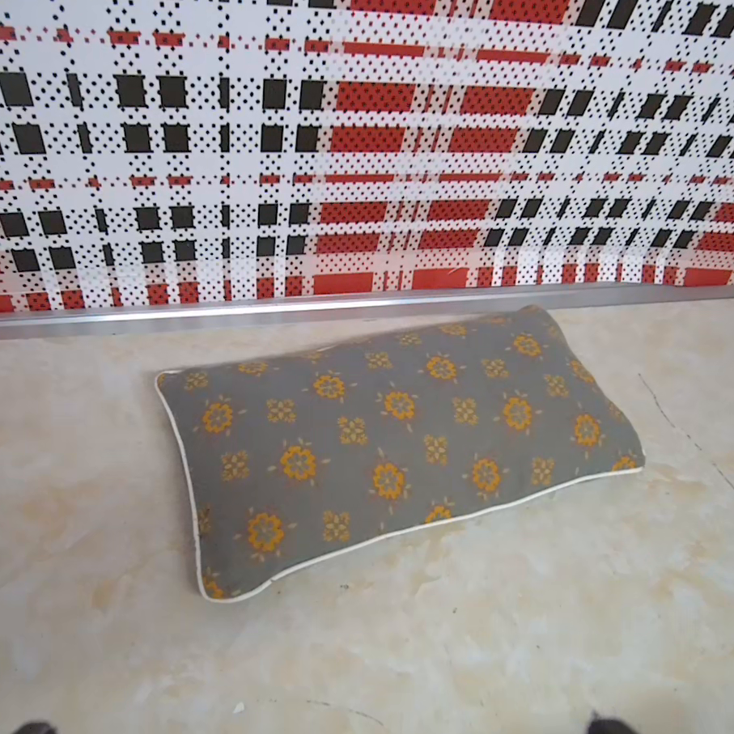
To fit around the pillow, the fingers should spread 6.0 inches.
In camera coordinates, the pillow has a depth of 14.8 inches.
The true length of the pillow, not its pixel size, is 13.3 inches.
